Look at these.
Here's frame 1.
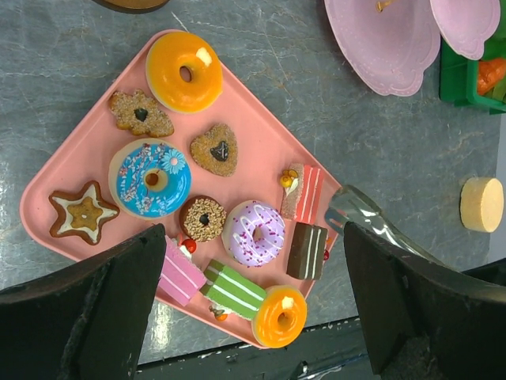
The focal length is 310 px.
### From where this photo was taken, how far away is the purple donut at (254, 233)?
roughly 32.8 cm

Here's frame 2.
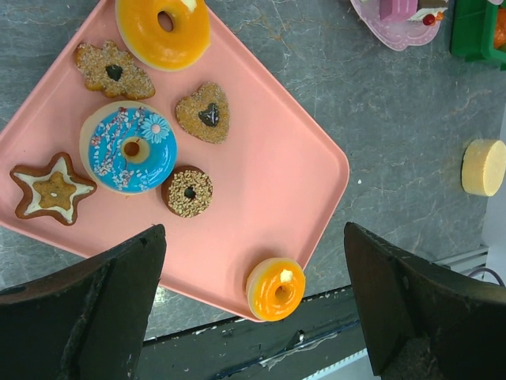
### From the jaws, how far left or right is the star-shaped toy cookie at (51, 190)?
left: 13.8 cm

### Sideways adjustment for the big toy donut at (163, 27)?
left: 6.8 cm

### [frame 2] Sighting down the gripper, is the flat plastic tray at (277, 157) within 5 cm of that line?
no

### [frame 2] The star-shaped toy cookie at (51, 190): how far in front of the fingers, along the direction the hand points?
roughly 5.5 cm

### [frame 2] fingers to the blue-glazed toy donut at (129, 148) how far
roughly 13.9 cm

